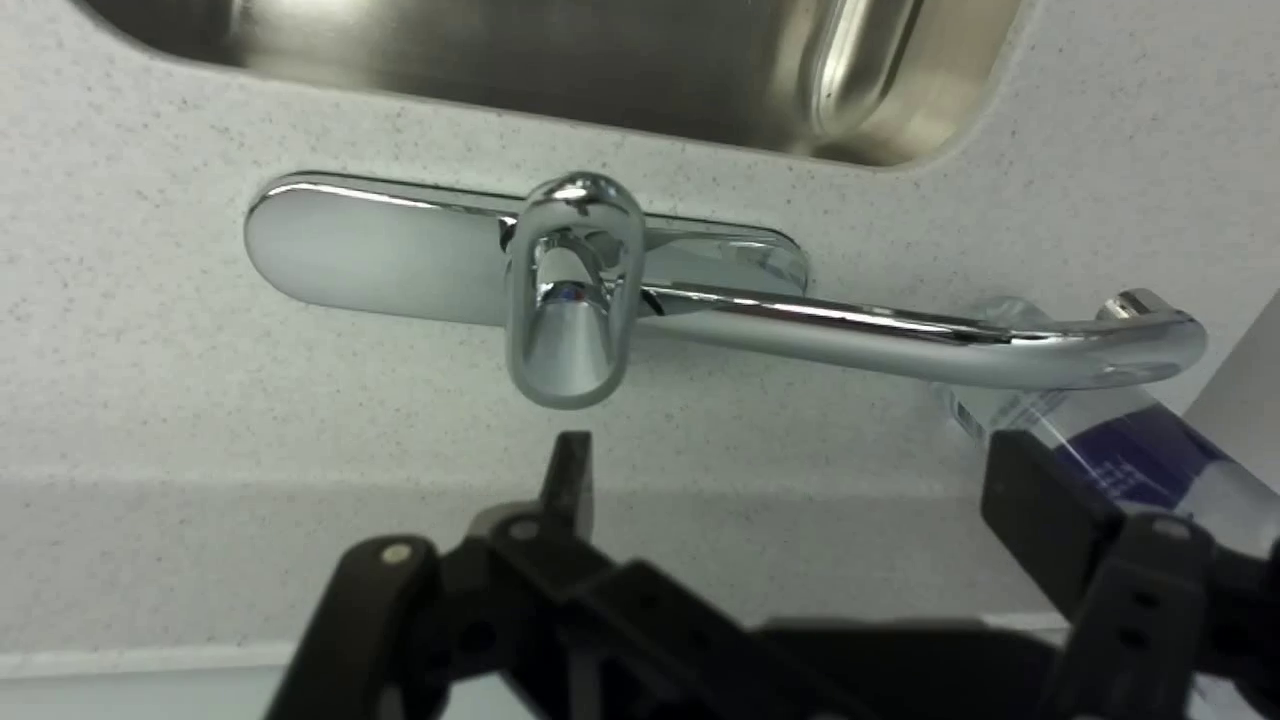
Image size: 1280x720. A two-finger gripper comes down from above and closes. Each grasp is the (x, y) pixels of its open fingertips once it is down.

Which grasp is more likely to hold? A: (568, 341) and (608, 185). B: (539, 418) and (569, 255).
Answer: B

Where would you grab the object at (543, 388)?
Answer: [[452, 326], [670, 357]]

